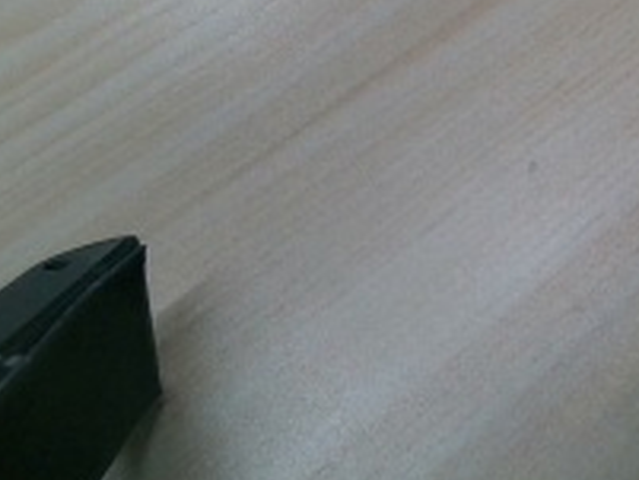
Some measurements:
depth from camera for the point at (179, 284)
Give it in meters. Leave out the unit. 0.120
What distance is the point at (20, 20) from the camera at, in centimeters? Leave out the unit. 14.5
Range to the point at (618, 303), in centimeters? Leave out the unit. 11.0
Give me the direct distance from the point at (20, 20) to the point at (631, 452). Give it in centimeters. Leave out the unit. 13.8
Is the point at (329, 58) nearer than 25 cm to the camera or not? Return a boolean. True
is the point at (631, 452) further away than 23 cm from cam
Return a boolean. False
